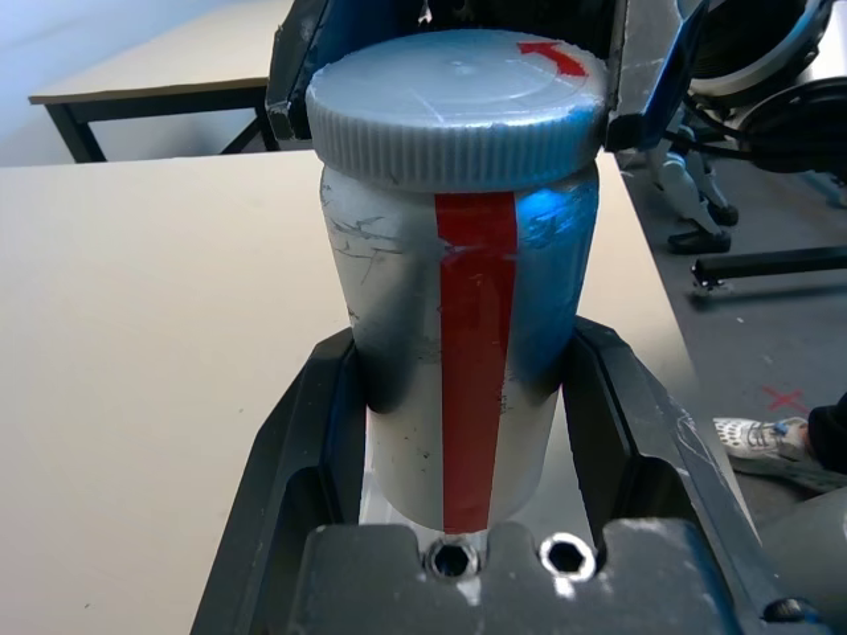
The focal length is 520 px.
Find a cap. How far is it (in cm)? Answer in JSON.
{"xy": [445, 111], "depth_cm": 7.9}
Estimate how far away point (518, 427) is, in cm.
11.5
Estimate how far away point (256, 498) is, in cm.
7.9
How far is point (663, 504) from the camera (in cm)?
8.1
